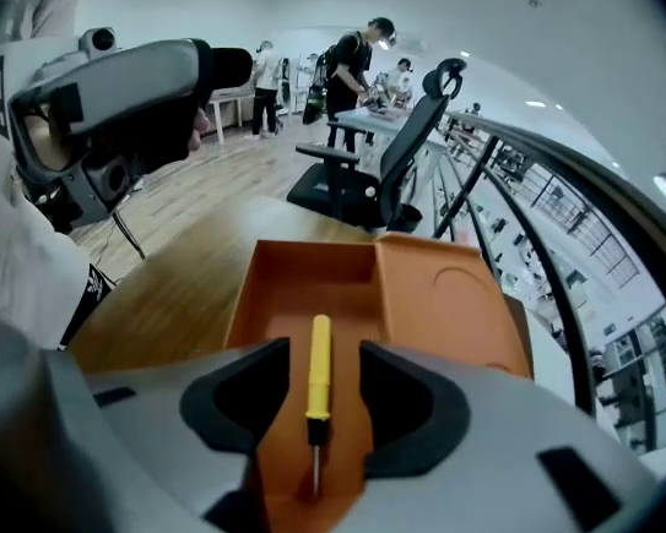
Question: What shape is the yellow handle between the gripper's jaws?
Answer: It is long, straight and narrow.

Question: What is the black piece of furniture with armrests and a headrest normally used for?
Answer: Sitting on

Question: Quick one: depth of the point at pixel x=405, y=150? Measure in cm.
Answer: 58.6

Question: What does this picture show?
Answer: A gripper's jaws are over an open orange box with a yellow-handled tool between them, in a bright room with people working in the background.

